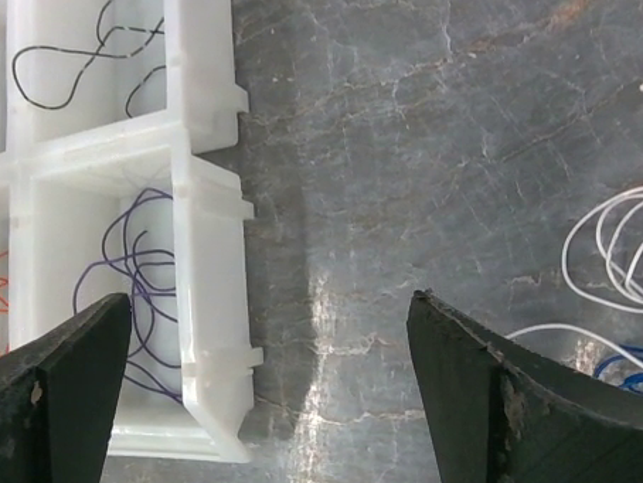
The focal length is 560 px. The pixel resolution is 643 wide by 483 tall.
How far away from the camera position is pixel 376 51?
12.94 inches

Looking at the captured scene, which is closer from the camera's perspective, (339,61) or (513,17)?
(513,17)

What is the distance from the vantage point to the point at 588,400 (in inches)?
3.15

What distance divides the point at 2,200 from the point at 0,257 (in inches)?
3.19

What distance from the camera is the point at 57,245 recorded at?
1.066 ft

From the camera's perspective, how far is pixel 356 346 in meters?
0.32

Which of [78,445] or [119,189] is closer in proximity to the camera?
[78,445]

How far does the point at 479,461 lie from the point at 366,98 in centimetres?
25.7

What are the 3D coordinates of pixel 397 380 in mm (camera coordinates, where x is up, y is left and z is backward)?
(-76, -41, -308)

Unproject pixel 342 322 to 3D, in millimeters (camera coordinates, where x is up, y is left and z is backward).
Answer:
(-46, -11, -322)

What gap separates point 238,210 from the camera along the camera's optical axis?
0.33m

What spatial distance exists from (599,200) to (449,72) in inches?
4.05

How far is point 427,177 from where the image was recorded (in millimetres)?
312

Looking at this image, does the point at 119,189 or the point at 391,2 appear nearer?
the point at 391,2

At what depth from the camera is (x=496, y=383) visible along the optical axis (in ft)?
0.31

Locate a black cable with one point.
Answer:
(98, 53)

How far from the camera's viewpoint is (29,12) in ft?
1.08
